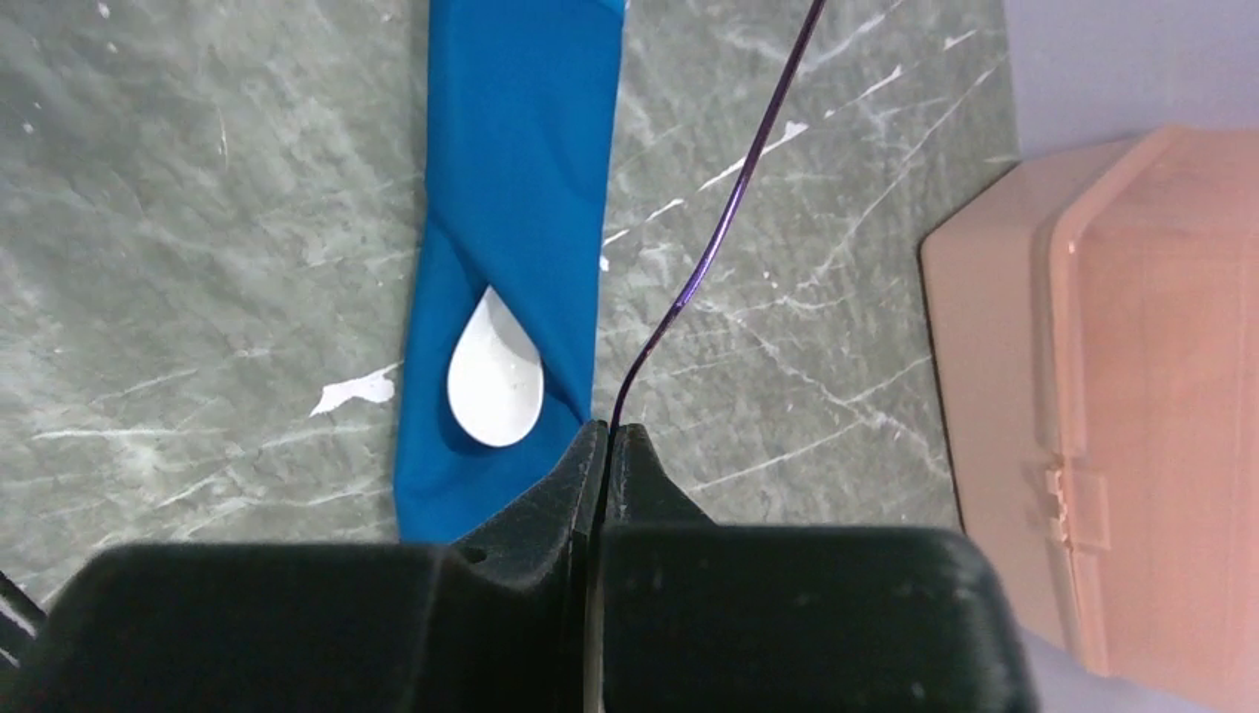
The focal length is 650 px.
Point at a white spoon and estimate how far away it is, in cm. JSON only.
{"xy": [496, 363], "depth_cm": 27.9}
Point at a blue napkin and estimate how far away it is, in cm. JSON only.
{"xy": [521, 52], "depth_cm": 26.5}
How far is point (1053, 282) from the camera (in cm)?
41.1
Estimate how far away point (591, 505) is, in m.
0.095
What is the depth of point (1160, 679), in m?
0.510
